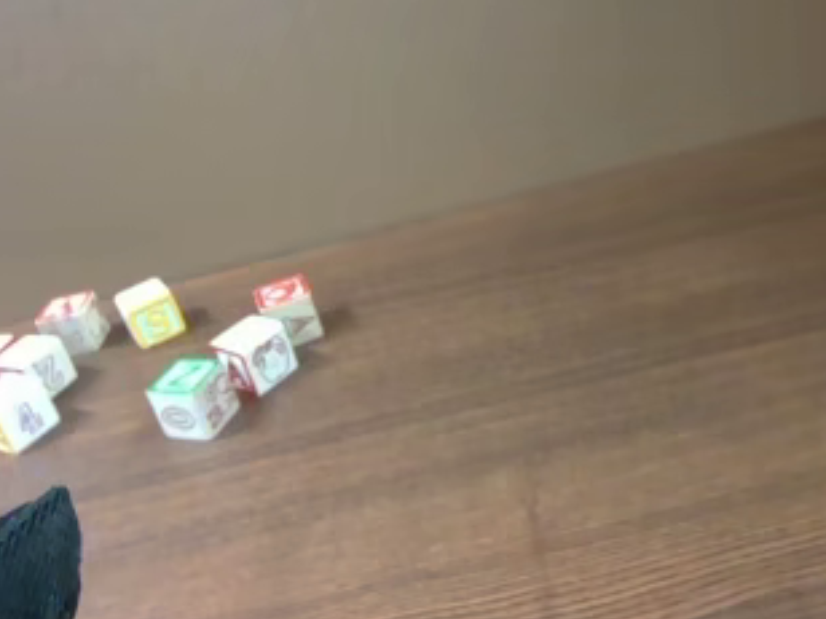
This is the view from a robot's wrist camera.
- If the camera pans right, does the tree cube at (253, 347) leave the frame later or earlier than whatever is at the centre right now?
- earlier
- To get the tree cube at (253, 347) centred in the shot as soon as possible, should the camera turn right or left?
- left
